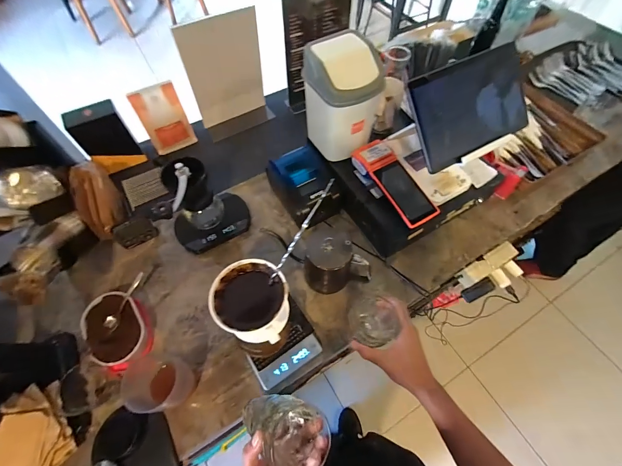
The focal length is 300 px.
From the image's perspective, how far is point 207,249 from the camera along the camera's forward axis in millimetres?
716

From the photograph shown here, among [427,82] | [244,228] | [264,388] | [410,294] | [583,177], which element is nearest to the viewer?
[427,82]

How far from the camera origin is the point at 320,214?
723 millimetres

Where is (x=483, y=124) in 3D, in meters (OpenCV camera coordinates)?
(0.309, -0.195, 0.531)

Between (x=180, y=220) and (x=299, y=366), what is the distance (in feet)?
1.463

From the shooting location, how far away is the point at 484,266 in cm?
70.6

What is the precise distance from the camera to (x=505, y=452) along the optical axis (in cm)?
126.6

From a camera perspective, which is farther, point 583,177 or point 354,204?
point 583,177

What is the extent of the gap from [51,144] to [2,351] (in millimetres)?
518

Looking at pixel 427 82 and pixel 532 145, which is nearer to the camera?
pixel 427 82

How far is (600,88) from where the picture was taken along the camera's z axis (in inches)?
37.55

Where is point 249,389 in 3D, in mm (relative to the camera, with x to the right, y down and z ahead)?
(-118, 302, 573)

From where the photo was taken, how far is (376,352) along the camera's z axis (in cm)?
47.1

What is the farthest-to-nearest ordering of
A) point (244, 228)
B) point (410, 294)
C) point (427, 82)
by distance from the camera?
point (244, 228) > point (410, 294) > point (427, 82)

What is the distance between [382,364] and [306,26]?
822 mm

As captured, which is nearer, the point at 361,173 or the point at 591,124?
the point at 361,173

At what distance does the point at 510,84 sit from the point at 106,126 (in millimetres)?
891

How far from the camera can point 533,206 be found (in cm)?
75.7

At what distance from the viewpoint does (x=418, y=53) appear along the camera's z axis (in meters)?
0.780

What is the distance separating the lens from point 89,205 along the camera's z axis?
26.88 inches

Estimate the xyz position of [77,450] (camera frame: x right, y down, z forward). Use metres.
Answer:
(-0.402, 0.375, 0.511)

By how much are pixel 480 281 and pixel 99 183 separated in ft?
2.982

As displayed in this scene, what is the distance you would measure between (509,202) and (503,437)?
1142 mm
